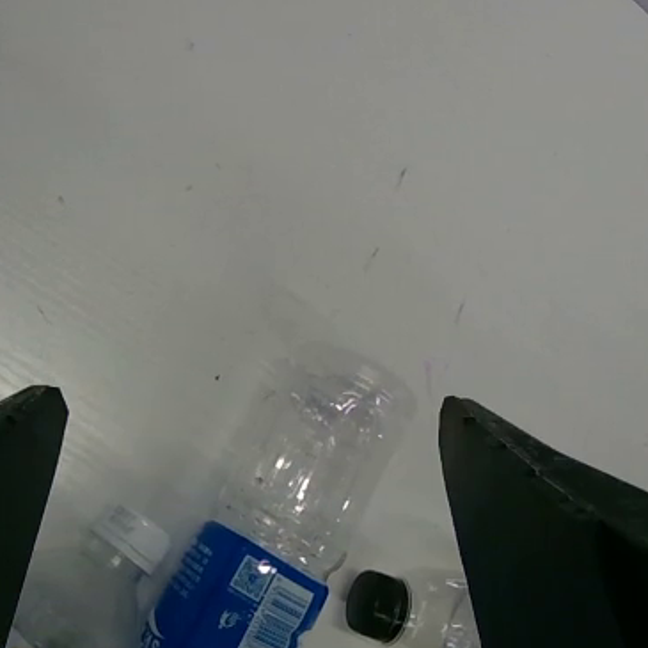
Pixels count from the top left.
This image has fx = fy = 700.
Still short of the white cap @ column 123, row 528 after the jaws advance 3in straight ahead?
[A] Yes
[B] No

[B] No

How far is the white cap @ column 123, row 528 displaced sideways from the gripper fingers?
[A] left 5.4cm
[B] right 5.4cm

[A] left 5.4cm

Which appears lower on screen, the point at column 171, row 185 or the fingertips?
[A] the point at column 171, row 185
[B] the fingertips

[B] the fingertips

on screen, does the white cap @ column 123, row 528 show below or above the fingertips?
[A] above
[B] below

[B] below

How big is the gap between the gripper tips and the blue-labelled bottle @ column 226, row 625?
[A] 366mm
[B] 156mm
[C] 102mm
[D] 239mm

[B] 156mm

